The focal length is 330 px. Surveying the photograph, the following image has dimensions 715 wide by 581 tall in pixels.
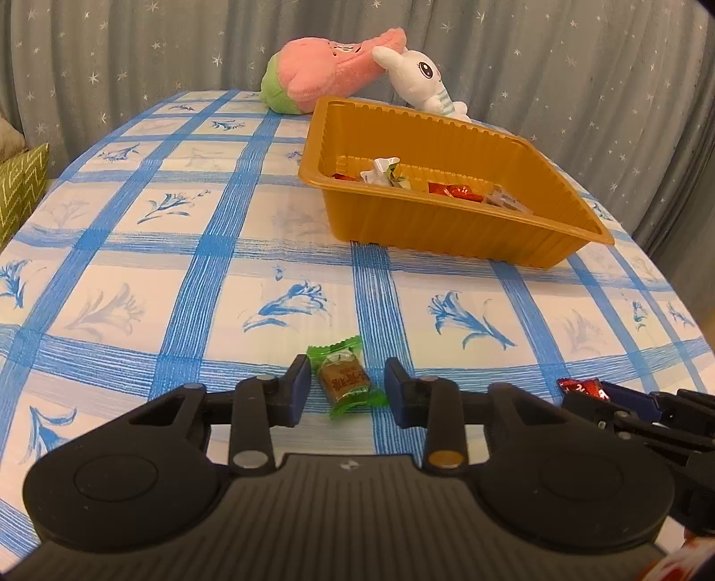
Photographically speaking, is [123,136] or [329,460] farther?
[123,136]

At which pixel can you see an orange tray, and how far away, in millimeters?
(446, 228), 237 millimeters

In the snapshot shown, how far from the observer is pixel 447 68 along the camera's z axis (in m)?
0.624

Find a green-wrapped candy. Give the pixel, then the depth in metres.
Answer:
(346,378), 0.156 metres

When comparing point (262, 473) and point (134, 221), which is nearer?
point (262, 473)

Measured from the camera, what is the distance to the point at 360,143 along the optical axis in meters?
0.360

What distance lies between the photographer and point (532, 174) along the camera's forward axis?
33.6 cm

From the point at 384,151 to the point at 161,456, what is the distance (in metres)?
0.373

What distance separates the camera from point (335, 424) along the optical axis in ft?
0.498

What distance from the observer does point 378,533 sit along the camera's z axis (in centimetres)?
4.2

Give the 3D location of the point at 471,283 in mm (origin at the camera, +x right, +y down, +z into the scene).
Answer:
(95, 0, 246)

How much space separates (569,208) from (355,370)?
0.905 ft

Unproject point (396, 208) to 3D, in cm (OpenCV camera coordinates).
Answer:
(3.2, -5.0, 21.9)

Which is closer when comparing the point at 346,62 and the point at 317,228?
the point at 317,228

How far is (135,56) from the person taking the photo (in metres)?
0.527

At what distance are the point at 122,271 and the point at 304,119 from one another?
37.5 centimetres

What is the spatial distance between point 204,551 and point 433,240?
24.4cm

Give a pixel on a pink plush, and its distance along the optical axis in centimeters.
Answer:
[326,67], 41.1 centimeters

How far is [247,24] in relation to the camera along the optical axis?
1.771 ft

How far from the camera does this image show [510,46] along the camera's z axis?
0.600 m
